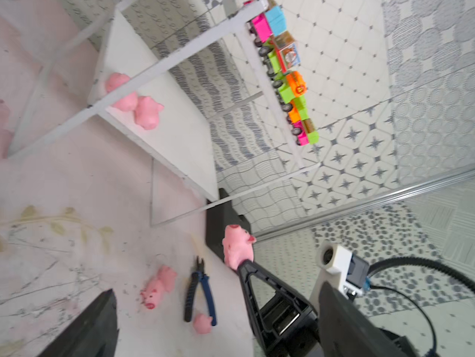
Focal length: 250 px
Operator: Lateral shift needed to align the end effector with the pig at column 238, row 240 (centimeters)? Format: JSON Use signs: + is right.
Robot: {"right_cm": 2.0}
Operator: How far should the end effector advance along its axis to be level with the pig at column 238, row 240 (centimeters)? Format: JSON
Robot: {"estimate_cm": 14.5}
